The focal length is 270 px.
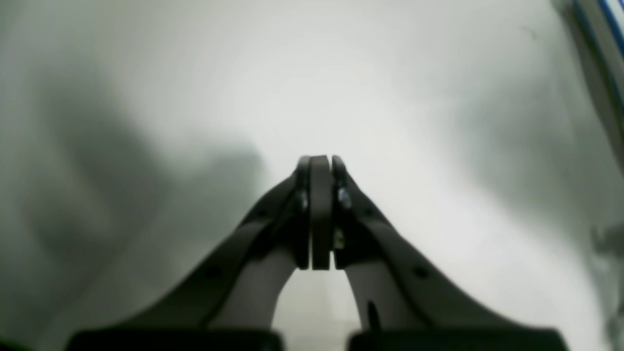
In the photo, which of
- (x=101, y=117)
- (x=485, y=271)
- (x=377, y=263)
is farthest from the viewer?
(x=101, y=117)

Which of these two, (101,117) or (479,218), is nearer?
(479,218)

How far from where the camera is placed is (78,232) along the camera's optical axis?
22.3 centimetres

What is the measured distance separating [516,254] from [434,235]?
0.048 meters

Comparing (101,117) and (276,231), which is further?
(101,117)

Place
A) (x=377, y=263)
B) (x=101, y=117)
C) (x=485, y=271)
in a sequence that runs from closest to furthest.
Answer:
(x=377, y=263) < (x=485, y=271) < (x=101, y=117)

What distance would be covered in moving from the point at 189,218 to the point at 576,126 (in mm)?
263

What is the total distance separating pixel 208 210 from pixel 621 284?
263 millimetres

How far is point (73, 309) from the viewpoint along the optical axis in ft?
0.731

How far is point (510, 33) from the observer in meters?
0.158

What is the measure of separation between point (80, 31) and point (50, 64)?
42 millimetres

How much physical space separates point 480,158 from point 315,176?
0.393 feet

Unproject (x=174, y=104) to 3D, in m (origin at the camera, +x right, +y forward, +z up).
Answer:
(-0.112, 0.208, 0.058)

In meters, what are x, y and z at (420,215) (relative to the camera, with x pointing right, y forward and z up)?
(0.066, 0.167, -0.024)

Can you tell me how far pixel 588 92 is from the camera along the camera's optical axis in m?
0.150

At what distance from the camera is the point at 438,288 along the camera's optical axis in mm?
58

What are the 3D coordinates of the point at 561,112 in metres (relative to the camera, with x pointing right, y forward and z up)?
(0.143, 0.153, 0.038)

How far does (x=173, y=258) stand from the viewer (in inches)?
8.12

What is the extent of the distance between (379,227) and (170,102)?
20.2 cm

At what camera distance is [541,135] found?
15.5 centimetres

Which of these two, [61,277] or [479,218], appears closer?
[479,218]

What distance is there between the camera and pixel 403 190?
0.170 meters

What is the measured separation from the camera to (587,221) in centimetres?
14.9
